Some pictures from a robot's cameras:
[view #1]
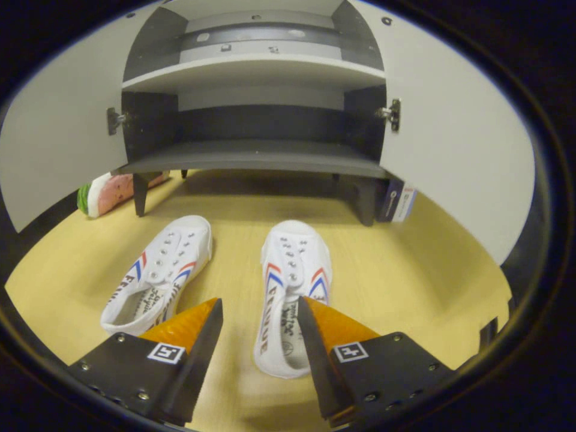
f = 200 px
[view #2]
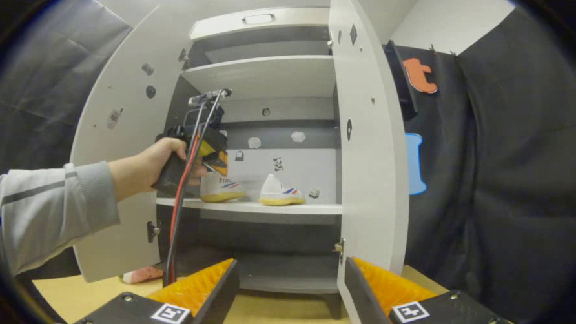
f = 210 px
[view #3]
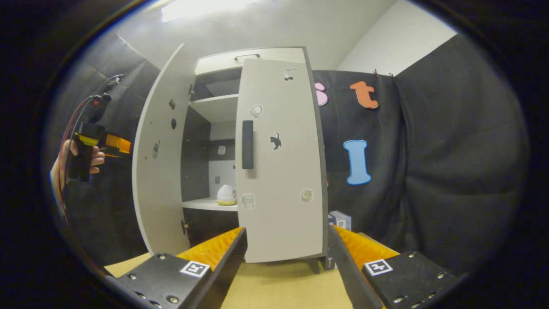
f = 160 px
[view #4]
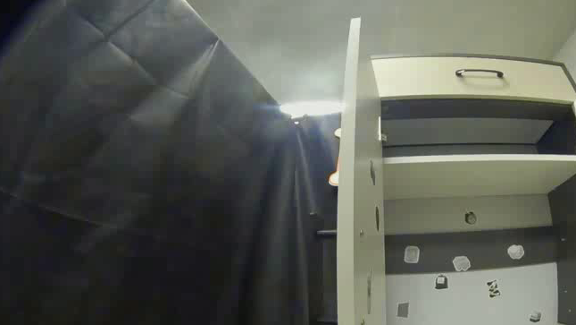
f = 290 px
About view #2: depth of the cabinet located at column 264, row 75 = 61.1 cm.
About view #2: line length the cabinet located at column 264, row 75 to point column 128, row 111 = 42.5 cm.
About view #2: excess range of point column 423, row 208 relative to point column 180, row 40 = 29.1 cm.
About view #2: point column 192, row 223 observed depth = 61.6 cm.
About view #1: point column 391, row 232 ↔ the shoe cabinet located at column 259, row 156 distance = 29.6 cm.
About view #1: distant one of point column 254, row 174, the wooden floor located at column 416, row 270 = Point column 254, row 174.
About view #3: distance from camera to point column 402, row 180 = 84.0 cm.
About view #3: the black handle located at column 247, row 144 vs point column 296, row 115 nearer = The black handle located at column 247, row 144.
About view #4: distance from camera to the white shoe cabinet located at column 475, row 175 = 52.2 cm.
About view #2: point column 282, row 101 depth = 76.4 cm.
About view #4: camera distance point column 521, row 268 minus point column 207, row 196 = -29.5 cm.
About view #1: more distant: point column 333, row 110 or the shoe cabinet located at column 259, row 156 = Point column 333, row 110.
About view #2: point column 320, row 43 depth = 62.4 cm.
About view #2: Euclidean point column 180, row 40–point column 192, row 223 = 68.9 cm.
